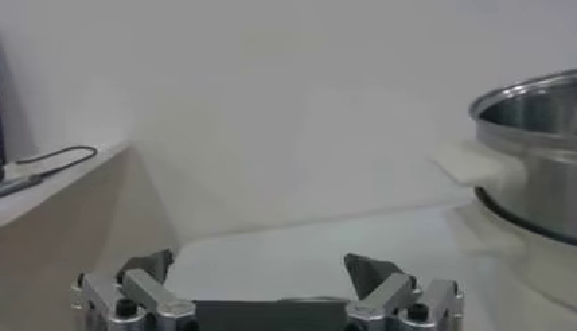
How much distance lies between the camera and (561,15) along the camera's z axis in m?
0.693

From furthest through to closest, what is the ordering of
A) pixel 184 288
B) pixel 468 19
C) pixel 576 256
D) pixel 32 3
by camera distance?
pixel 32 3 → pixel 468 19 → pixel 184 288 → pixel 576 256

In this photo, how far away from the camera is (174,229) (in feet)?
2.681

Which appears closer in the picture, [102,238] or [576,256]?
[576,256]

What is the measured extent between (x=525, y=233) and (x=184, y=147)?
0.580 metres

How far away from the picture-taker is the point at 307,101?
0.753m

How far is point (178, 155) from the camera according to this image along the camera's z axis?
0.792 metres

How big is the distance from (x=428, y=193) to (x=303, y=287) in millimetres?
293

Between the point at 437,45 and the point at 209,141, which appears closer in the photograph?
the point at 437,45

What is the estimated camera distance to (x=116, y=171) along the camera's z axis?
0.807 meters

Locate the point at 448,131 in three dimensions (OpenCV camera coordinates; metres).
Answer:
(0.254, -0.055, 0.742)

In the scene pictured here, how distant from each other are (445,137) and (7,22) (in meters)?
0.815

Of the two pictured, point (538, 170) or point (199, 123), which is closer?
point (538, 170)

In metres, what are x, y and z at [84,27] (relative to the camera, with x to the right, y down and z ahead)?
(-0.372, -0.250, 0.766)

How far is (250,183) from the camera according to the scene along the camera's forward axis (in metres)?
0.788

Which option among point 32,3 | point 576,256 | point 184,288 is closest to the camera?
point 576,256

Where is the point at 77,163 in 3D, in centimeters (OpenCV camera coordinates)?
(-30.1, -0.2, 60.2)

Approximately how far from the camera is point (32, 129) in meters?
0.812

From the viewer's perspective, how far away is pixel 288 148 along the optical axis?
77.0cm

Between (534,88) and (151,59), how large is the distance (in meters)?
0.581

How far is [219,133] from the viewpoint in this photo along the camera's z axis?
77.7 centimetres

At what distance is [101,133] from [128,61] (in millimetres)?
146

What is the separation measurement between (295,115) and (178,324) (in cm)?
61.7
